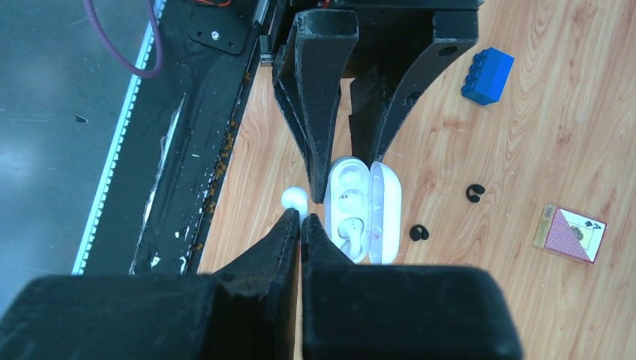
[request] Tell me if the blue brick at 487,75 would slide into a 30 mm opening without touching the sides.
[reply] no
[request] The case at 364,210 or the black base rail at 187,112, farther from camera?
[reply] the black base rail
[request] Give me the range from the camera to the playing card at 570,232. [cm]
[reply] 46.9 cm
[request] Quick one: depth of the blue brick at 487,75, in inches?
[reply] 16.8 in
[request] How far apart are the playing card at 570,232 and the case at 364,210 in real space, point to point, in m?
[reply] 0.452 m
